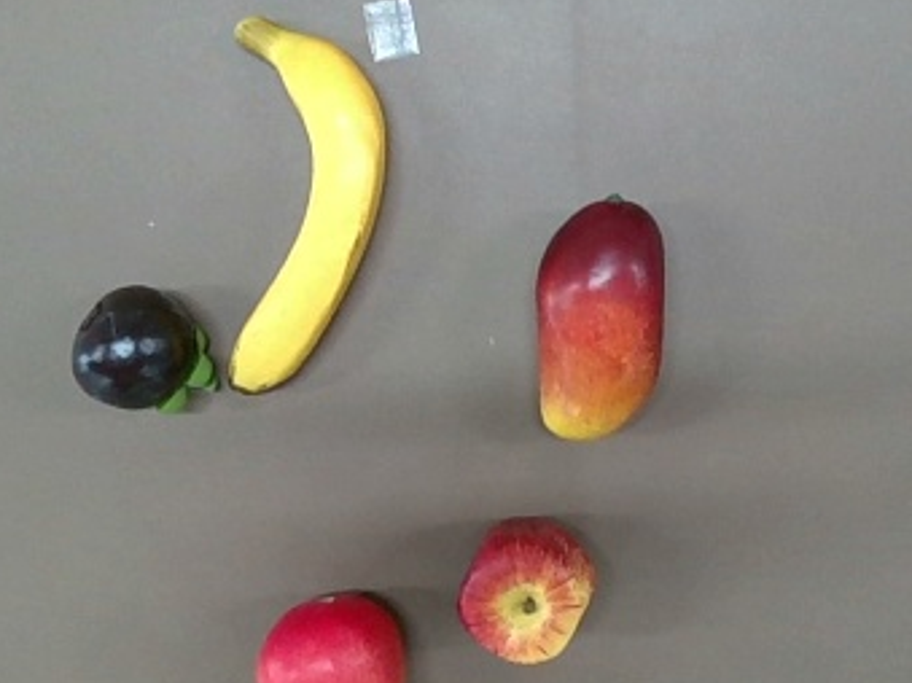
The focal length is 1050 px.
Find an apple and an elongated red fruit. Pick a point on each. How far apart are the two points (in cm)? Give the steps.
Apple: at (523, 598), depth ~ 51.9 cm
Elongated red fruit: at (601, 270), depth ~ 49.7 cm
Difference in the image plane ~ 16.6 cm
Depth difference = 51.9 - 49.7 = 2.2 cm
Straight-line distance = sqrt(difference in the image plane**2 + depth difference**2) = sqrt(16.6**2 + 2.2**2) = 16.7 cm
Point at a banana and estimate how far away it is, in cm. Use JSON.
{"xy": [332, 95], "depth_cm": 51.2}
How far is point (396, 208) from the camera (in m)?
0.548
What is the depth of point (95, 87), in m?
0.543
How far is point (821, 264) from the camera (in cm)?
54.5
